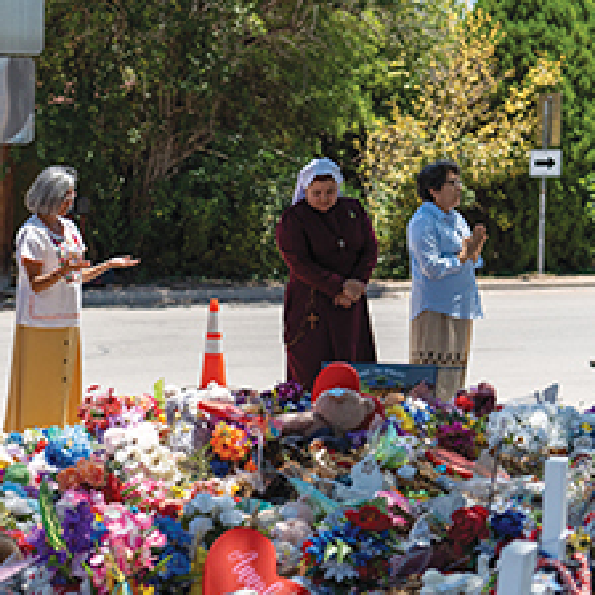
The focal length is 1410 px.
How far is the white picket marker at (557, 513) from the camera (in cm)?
358.7
